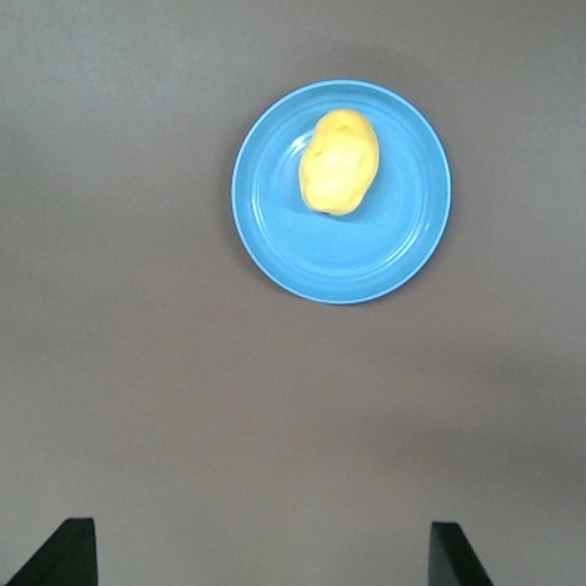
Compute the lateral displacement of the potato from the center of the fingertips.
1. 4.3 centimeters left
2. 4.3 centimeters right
2.
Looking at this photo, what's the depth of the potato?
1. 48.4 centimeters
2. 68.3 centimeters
1.
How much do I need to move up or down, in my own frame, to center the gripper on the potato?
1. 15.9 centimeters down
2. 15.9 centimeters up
2.
